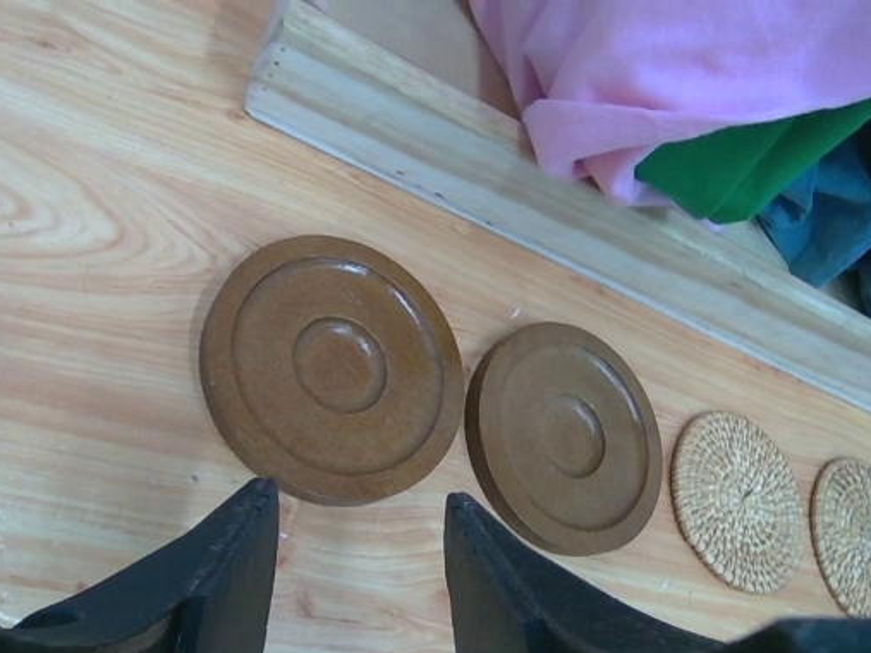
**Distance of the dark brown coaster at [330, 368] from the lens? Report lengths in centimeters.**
Approx. 26 cm.

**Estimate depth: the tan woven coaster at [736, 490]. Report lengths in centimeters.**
Approx. 35 cm.

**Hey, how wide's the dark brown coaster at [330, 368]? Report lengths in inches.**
Approx. 4 in.

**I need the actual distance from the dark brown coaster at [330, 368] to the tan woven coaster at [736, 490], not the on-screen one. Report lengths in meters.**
Approx. 0.24 m.

